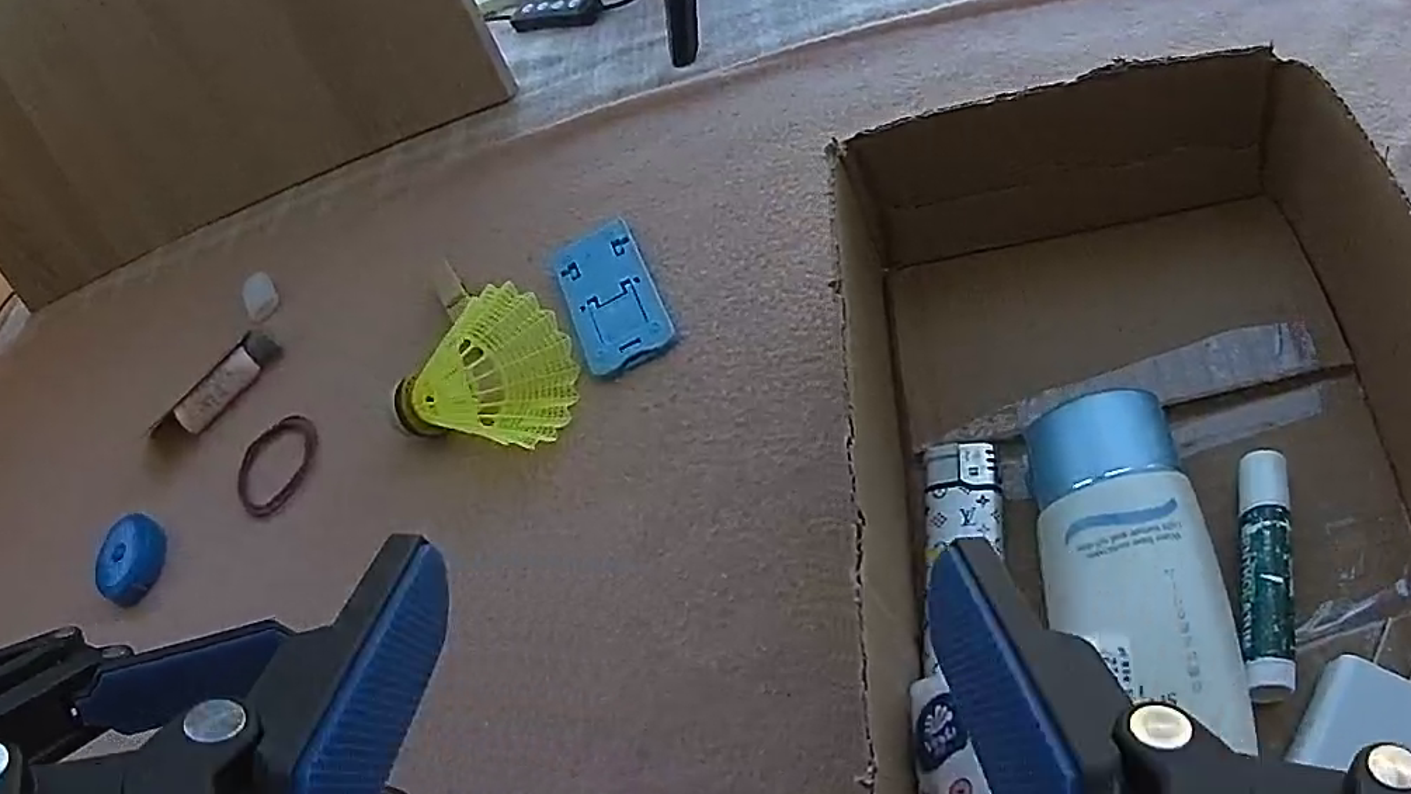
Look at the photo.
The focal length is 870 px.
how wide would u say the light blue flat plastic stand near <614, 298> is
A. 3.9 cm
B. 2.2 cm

A

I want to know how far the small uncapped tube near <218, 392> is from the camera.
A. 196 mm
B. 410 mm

B

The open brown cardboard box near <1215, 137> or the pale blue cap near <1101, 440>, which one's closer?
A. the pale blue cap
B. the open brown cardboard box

A

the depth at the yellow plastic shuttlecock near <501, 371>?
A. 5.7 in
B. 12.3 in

B

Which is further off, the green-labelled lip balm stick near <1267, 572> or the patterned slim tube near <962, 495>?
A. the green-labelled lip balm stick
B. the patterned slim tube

B

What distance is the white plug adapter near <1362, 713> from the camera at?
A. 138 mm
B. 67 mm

A

